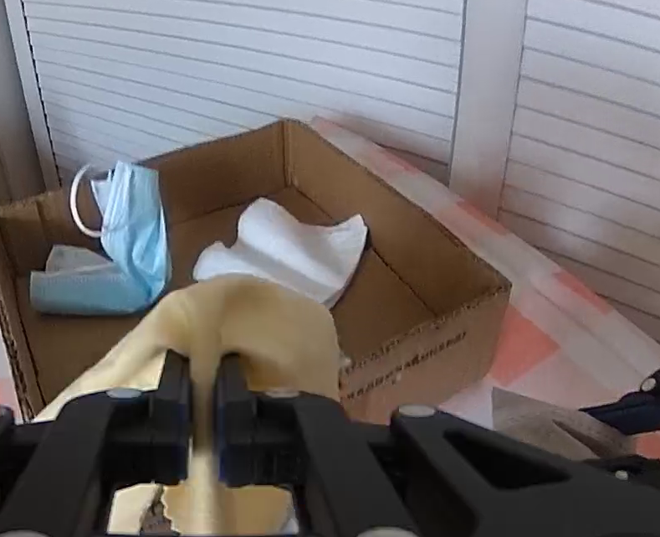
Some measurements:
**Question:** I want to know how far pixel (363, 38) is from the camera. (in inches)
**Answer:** about 22.7 in

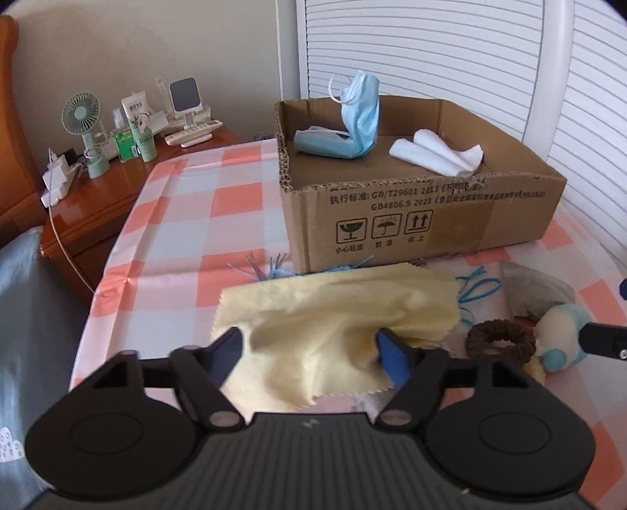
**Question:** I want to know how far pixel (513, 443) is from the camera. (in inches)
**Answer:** about 1.7 in

